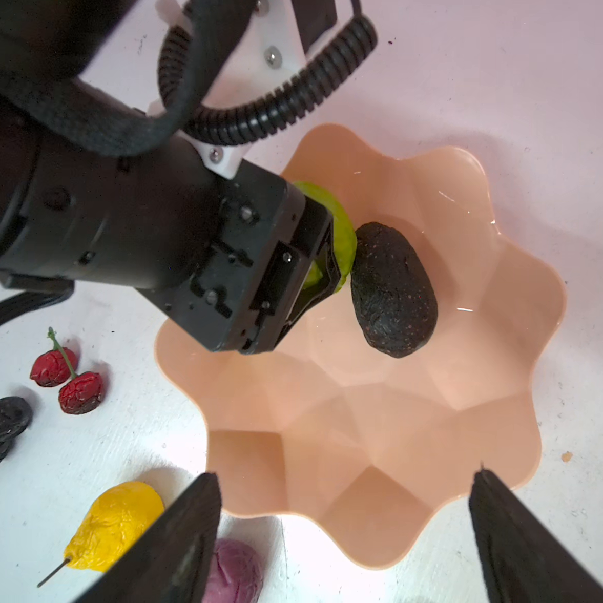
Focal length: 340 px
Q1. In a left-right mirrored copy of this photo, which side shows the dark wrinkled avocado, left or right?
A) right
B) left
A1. B

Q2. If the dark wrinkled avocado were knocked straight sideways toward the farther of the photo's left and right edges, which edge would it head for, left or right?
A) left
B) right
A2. A

